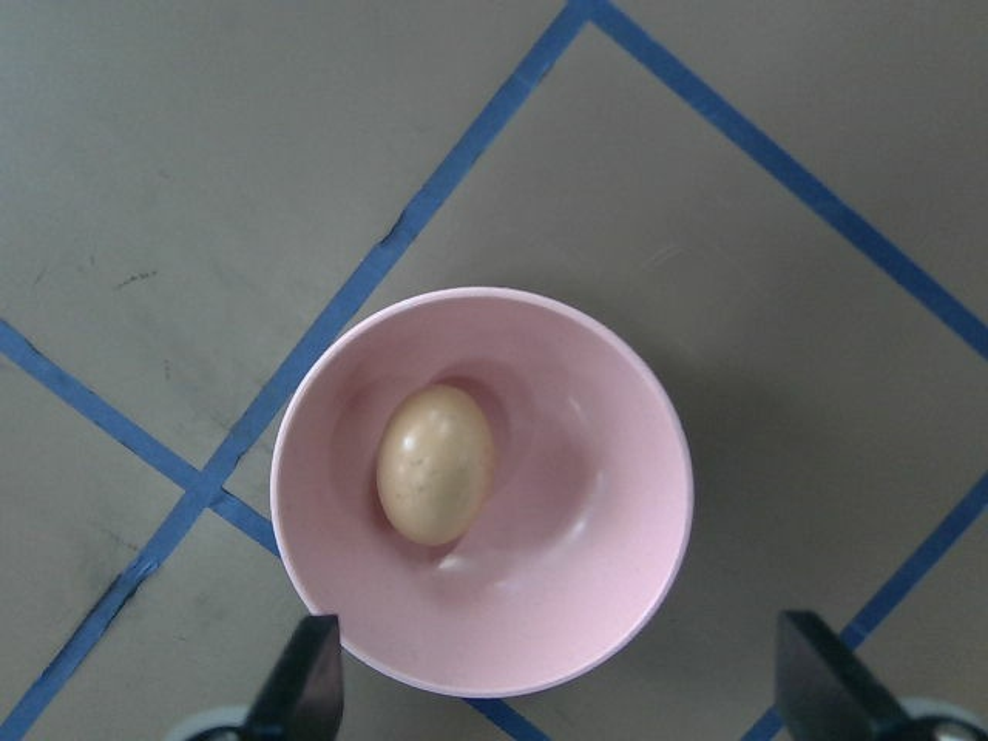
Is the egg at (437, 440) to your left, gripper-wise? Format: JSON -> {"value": true}
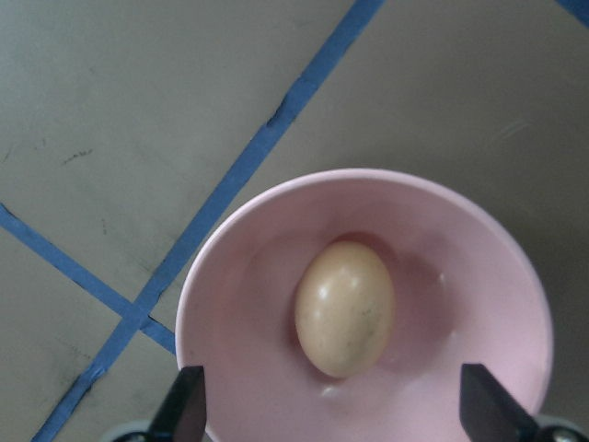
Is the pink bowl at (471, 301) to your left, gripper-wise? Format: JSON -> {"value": false}
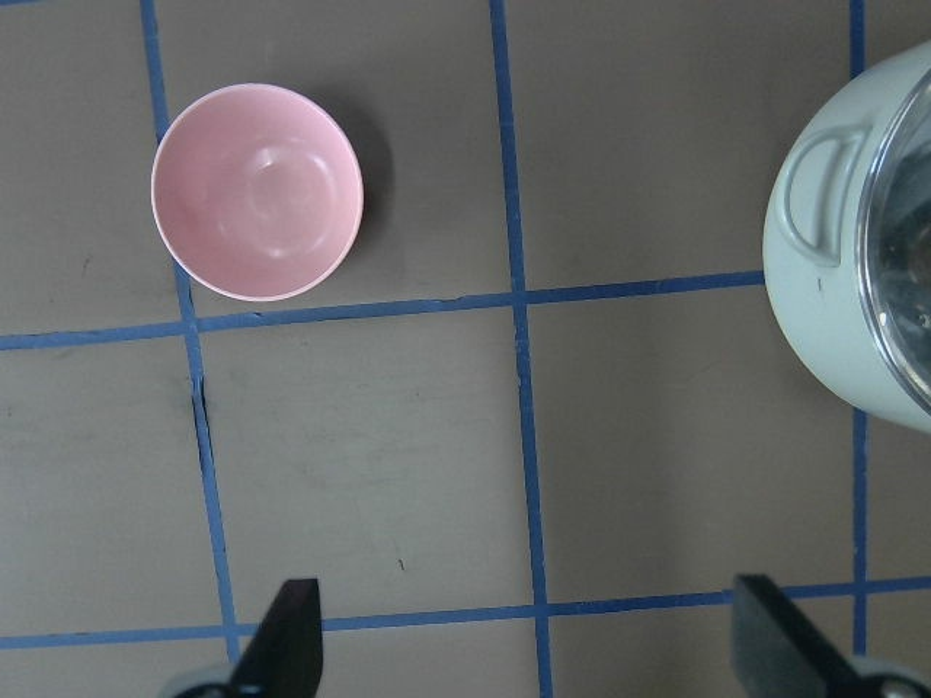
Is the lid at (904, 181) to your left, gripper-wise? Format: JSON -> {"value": false}
